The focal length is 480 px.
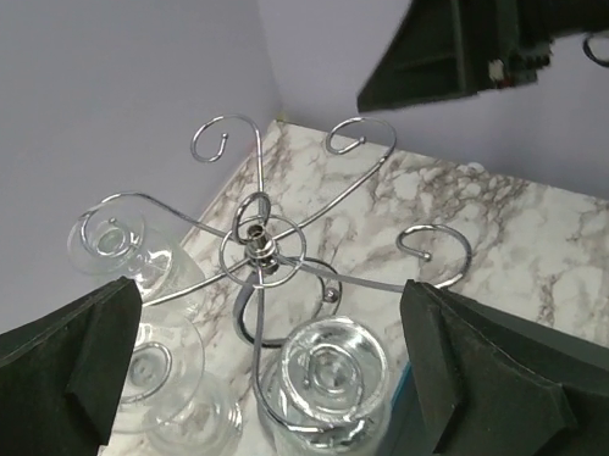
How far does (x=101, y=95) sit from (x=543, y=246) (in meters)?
0.595

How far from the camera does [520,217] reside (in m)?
0.683

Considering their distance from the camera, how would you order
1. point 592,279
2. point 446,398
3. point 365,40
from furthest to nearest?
point 365,40 > point 592,279 > point 446,398

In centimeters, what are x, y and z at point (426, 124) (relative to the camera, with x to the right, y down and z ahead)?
(19.7, -16.6, 77.8)

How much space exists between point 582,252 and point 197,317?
1.718ft

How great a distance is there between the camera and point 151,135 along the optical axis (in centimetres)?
63.8

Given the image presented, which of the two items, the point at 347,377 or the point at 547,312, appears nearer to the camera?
the point at 347,377

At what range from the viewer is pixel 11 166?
476 millimetres

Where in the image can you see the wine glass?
[324, 387]

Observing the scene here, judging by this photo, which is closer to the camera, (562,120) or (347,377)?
(347,377)

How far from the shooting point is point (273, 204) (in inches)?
30.11

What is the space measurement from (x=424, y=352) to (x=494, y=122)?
26.19 inches

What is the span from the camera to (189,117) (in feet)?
2.279

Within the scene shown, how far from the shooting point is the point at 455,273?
0.641 m

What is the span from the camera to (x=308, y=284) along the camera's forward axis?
26.16 inches

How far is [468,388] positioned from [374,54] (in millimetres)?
703

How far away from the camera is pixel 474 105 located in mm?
709

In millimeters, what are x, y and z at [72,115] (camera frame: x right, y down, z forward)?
(-257, -125, 521)
